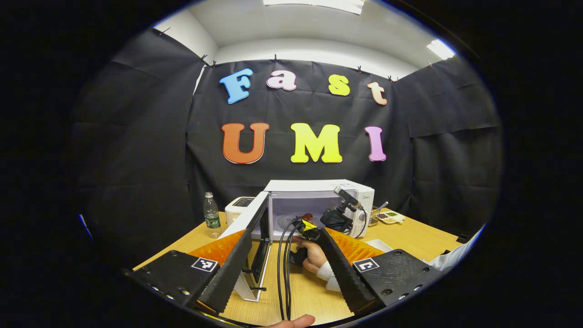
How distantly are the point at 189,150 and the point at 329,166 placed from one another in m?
0.931

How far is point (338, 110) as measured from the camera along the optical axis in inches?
36.82

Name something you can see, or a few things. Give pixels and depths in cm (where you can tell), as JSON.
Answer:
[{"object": "table", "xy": [424, 236]}, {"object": "tray", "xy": [390, 216], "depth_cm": 62.0}, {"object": "microwave", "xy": [319, 207], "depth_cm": 65.8}]

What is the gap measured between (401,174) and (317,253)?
1045 mm

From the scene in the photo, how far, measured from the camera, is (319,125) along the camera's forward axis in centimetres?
92.7

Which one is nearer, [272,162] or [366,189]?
[366,189]

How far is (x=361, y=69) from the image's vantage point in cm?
95.0

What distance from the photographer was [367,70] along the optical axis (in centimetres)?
95.1

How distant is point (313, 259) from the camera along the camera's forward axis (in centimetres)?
27.4

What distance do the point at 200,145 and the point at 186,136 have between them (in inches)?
5.30

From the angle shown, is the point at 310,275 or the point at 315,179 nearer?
the point at 310,275

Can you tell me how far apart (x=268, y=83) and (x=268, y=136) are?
0.485 metres

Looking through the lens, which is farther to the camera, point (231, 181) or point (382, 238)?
point (231, 181)

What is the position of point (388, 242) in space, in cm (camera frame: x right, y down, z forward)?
(38.5, 33.2, 39.2)

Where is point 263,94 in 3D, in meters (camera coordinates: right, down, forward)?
(-0.182, -0.582, 0.907)

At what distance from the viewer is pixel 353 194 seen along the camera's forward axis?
0.471 metres

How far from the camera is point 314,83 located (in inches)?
36.61

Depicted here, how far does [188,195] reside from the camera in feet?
2.501
